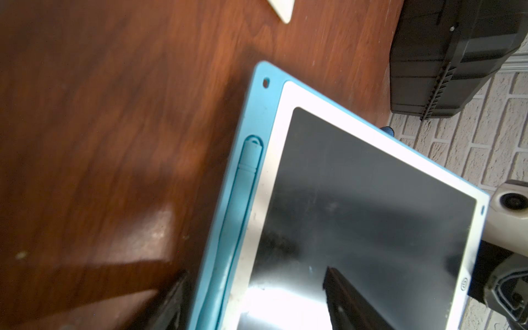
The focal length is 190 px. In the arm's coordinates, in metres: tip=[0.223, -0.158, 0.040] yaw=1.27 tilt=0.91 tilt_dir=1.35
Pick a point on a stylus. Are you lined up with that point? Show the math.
Stylus: at (252, 148)
Spot straight below the gripper: (260, 275)
Error right in the picture ≈ 0.006 m, after correcting for the viewing angle (in raw pixels, the point is left of the landing spot)
Error up in the picture ≈ 0.061 m
Picture right, in the arm's axes = (cos(yaw), sin(yaw)) = (cos(1.27), sin(1.27)) = (0.296, 0.955)
Picture up, in the arm's axes = (-sin(yaw), cos(yaw)) = (-0.955, 0.296)
Move = error right × picture right + error up × picture up = 0.006 × (0.296, 0.955) + 0.061 × (-0.955, 0.296) = (-0.056, 0.024) m
Goal = tip + move = (0.223, -0.158) + (-0.056, 0.024) = (0.167, -0.134) m
Distance to move = √((-0.056)² + 0.024²) = 0.061 m
Lined up (within 0.02 m)? 0.061 ≥ 0.02, so no
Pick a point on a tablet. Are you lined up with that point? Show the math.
Tablet: at (332, 197)
Spot straight below the gripper: (260, 275)
Error right in the picture ≈ 0.045 m
Error up in the picture ≈ 0.028 m
Picture right, in the arm's axes = (cos(yaw), sin(yaw)) = (cos(1.27), sin(1.27)) = (0.296, 0.955)
Picture up, in the arm's axes = (-sin(yaw), cos(yaw)) = (-0.955, 0.296)
Move = error right × picture right + error up × picture up = 0.045 × (0.296, 0.955) + 0.028 × (-0.955, 0.296) = (-0.013, 0.051) m
Goal = tip + move = (0.223, -0.158) + (-0.013, 0.051) = (0.210, -0.107) m
Distance to move = √((-0.013)² + 0.051²) = 0.053 m
Lined up (within 0.02 m)? 0.053 ≥ 0.02, so no
